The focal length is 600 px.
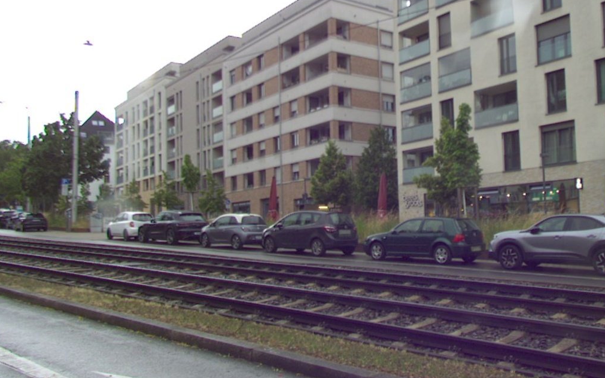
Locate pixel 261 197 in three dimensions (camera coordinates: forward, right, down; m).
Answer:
(60.58, -3.97, 0.83)

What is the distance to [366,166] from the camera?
48126 millimetres

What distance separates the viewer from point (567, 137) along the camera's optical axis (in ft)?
105

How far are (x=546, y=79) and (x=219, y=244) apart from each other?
67.0ft

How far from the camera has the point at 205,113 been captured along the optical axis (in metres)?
72.8

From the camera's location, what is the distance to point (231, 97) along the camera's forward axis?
220ft

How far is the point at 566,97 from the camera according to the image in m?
31.3

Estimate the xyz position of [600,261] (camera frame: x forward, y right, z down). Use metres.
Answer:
(14.37, 7.50, 1.77)

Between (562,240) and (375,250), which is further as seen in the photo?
(375,250)

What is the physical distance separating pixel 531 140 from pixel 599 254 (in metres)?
20.3

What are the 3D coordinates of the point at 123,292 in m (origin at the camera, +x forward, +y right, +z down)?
(11.25, -3.22, 1.83)

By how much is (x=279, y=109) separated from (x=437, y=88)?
21.8m

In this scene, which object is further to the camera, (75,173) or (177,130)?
(177,130)

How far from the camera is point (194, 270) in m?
15.4

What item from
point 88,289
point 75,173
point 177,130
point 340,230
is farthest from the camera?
point 177,130

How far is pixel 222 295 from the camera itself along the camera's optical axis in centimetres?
1112

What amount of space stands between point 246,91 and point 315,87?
1319cm

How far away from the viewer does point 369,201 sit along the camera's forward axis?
154 feet

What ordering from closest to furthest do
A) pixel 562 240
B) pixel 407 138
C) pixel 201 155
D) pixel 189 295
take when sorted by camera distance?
pixel 189 295
pixel 562 240
pixel 407 138
pixel 201 155

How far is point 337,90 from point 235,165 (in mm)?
18770

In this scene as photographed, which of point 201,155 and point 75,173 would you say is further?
point 201,155

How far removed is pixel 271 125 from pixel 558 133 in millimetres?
32069

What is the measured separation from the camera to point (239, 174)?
64877 mm
